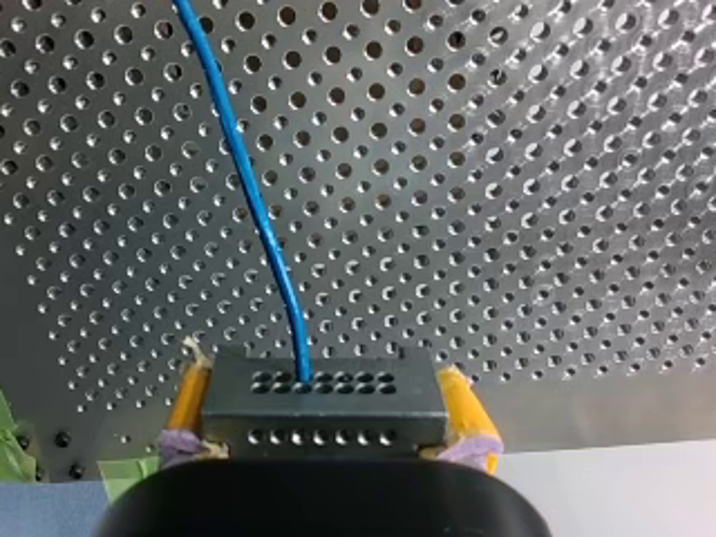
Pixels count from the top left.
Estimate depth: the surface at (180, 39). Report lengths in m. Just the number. 0.329
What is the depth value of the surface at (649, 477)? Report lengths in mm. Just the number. 488
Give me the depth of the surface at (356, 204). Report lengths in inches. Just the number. 14.8
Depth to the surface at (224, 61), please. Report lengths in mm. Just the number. 335
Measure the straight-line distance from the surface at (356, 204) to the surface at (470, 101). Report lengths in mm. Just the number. 80
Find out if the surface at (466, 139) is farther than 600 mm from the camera No
